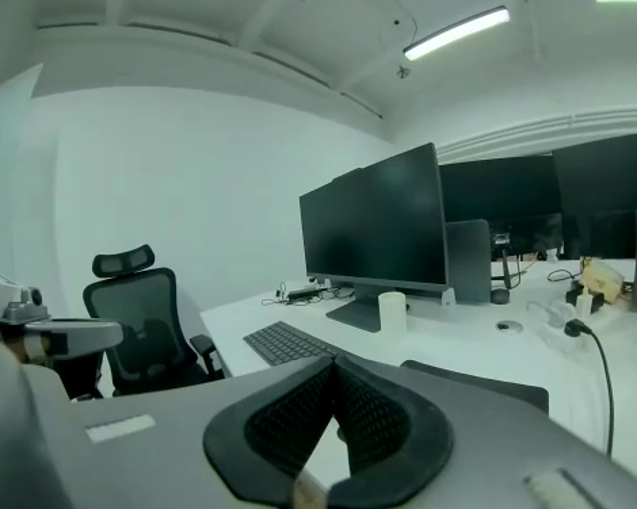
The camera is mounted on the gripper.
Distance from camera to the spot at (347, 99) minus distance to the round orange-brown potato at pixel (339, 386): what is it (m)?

can't see any round orange-brown potato

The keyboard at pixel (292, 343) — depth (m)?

0.48 m

